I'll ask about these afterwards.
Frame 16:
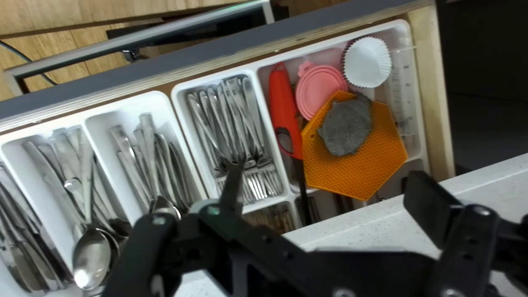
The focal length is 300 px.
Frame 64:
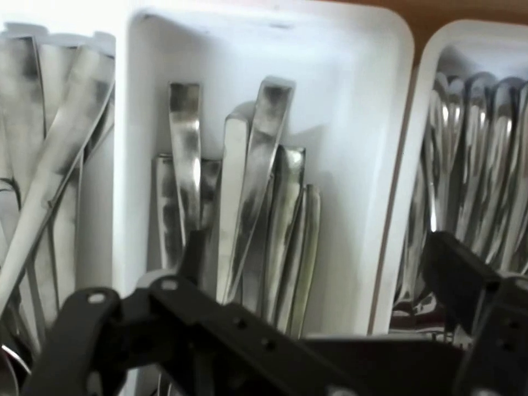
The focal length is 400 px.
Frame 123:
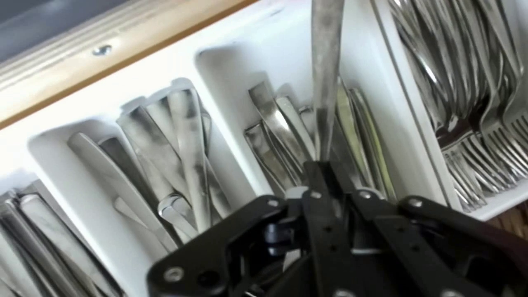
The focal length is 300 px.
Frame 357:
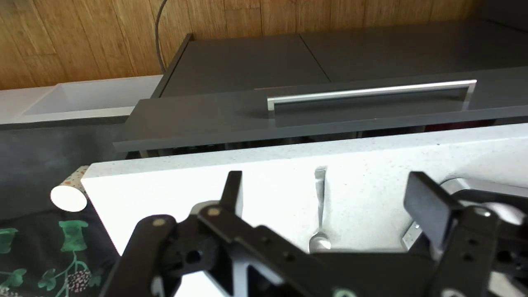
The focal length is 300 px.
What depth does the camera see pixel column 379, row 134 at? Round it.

around 51 cm

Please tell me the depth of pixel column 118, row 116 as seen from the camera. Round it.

around 85 cm

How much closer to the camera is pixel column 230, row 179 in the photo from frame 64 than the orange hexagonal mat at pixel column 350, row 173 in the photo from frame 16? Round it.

28 cm

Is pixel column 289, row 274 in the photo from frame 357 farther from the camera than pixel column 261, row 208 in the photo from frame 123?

nope

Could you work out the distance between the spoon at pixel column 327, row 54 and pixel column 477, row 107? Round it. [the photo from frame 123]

around 18 cm

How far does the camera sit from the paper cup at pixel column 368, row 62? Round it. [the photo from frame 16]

around 45 cm

